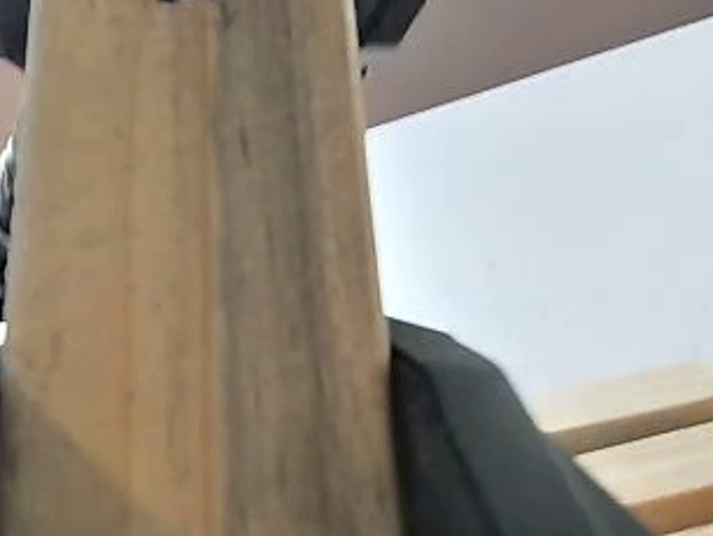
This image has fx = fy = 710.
Operator: What is the true 3D distance from the leg at (x=187, y=392) to the spot at (x=322, y=283)? In metres, please.
Robot: around 0.021 meters
Operator: What is the true 3D distance from the spot at (x=22, y=415) to the spot at (x=509, y=269)? In metres, please.
Robot: around 0.450 meters
Operator: What is the true 3D distance from the spot at (x=627, y=311) to the spot at (x=534, y=304)? In metres, please.
Robot: around 0.051 meters
Operator: What is the true 3D distance from the spot at (x=245, y=52) to the spot at (x=572, y=152)? In metres, please.
Robot: around 0.577 meters
Operator: What's the depth of the leg at (x=187, y=392) in this frame? In metres, please.
Robot: around 0.077 meters
